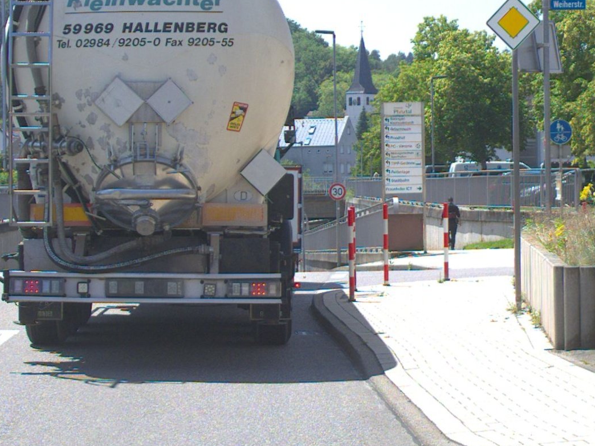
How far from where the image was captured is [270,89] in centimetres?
1625

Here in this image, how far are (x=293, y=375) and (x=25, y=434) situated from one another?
4191mm

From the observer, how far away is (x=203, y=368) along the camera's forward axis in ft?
54.3

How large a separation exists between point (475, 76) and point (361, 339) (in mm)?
61381

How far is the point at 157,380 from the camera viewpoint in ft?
50.9

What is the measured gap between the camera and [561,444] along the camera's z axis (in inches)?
414

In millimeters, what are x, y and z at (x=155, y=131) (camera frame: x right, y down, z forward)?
(-1158, -738, 15906)

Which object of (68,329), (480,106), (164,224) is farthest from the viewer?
(480,106)

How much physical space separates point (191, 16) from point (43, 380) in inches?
124

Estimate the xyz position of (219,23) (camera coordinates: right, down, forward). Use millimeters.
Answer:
(-639, -1615, 15929)

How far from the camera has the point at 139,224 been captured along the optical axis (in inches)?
640

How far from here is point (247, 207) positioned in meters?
16.6

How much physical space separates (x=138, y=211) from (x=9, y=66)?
161 cm

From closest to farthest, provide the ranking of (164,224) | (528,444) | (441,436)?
1. (528,444)
2. (441,436)
3. (164,224)

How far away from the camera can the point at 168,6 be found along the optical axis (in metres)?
15.9

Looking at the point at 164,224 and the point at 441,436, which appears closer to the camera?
the point at 441,436

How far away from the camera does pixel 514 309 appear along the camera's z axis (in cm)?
2079

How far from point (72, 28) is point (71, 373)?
2811 mm

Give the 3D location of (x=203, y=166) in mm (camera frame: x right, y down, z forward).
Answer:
(-767, -462, 16002)

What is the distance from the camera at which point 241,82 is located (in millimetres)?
16067

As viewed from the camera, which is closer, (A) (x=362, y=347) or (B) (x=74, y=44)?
(B) (x=74, y=44)

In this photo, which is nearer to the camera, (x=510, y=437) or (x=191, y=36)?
(x=510, y=437)

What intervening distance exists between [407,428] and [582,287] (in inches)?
139
